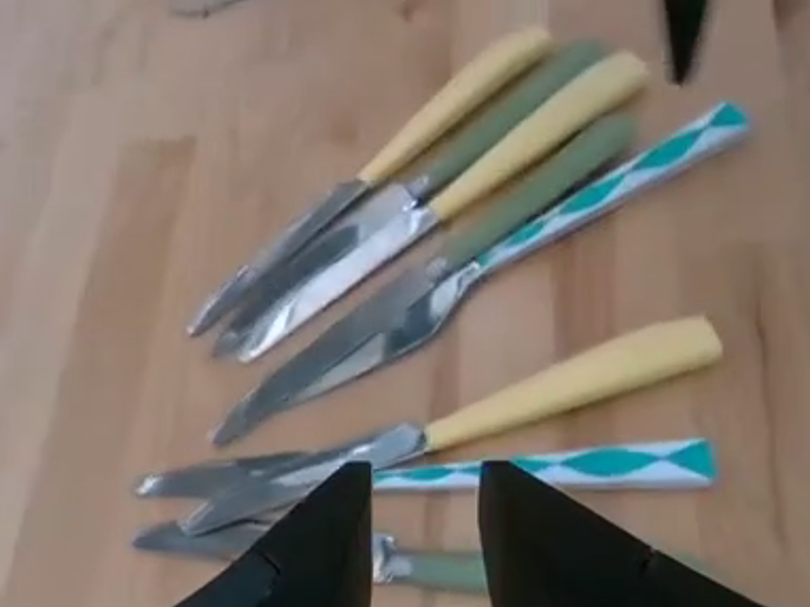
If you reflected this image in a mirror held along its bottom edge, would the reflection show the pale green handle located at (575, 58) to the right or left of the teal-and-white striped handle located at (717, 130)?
left
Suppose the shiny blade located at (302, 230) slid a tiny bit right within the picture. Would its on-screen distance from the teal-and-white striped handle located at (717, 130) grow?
no
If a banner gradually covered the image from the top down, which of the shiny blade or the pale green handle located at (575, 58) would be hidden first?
the pale green handle
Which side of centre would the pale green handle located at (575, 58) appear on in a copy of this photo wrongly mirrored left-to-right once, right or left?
left
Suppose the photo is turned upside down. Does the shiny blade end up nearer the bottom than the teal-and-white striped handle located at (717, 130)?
no
